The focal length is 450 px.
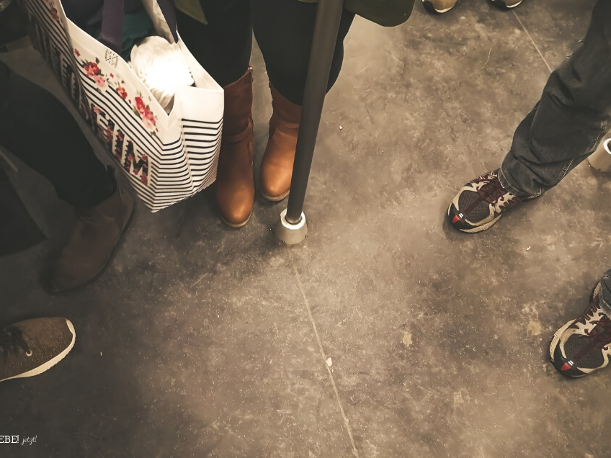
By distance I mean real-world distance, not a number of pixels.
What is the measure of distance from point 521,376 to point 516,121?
0.68 metres

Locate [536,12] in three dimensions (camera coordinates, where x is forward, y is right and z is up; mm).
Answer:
(1446, 730, 685)

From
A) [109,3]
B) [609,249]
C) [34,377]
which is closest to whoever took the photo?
[109,3]

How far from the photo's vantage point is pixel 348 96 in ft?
4.08

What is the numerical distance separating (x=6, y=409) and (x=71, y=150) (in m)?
0.52

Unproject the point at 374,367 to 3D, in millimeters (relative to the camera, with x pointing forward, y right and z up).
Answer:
(924, 139, -281)

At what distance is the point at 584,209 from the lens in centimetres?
113

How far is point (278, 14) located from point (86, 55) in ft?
0.87

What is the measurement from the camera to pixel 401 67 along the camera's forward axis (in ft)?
4.29

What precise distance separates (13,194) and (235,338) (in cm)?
48

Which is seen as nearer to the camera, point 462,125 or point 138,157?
point 138,157

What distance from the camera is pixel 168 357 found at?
91 centimetres

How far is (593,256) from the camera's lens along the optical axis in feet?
3.51

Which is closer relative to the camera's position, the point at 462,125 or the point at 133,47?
the point at 133,47

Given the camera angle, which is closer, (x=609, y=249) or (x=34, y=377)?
(x=34, y=377)

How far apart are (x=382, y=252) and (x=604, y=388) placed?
0.52m

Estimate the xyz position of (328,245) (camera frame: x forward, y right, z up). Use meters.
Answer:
(1.04, 0.05, -0.04)

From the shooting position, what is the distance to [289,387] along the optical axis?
0.89m

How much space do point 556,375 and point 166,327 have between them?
2.65 feet

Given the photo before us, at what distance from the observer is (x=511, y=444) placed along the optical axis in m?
0.88

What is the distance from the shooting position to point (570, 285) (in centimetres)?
104

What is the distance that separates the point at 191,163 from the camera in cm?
74

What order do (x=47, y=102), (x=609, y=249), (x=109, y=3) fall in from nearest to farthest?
(x=109, y=3), (x=47, y=102), (x=609, y=249)
